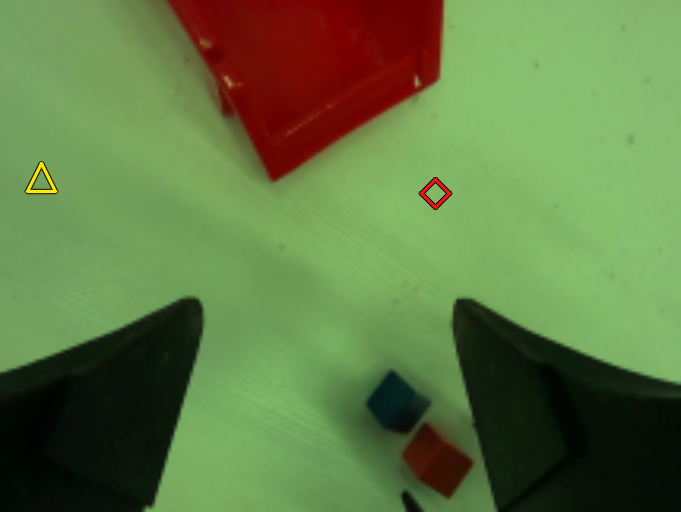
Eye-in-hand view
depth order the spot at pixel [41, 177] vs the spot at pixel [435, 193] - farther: spot at pixel [435, 193]
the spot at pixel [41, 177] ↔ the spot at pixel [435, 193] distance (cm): 23.7
